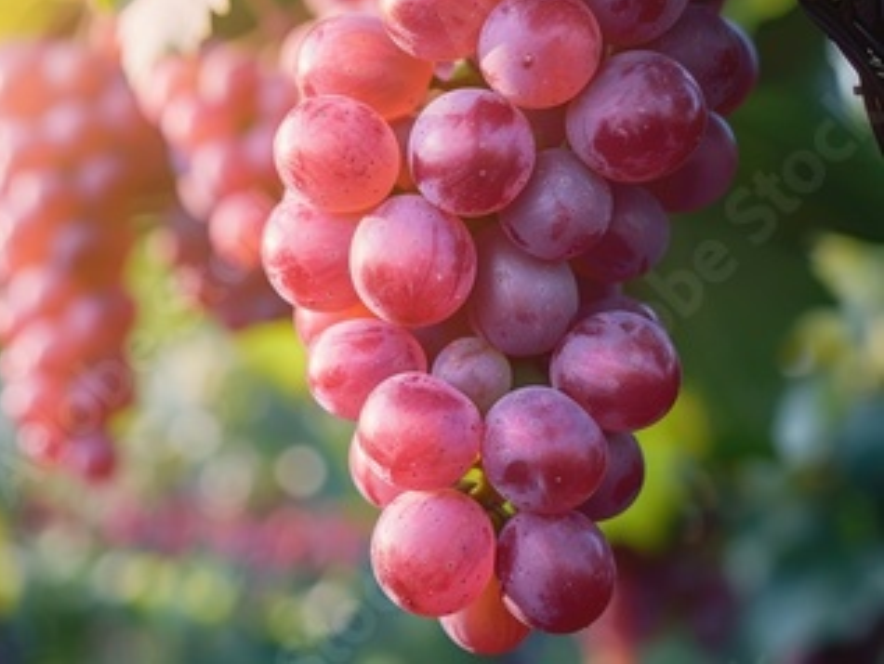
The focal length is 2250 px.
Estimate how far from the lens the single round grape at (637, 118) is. The single round grape at (637, 118) has a depth from the camera of 35.9 cm.
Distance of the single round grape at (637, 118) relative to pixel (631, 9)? The distance from pixel (631, 9) to the single round grape at (637, 118) is 2.1 cm.
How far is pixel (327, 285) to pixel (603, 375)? From pixel (327, 285) to pixel (603, 375) it is 4.7 cm.
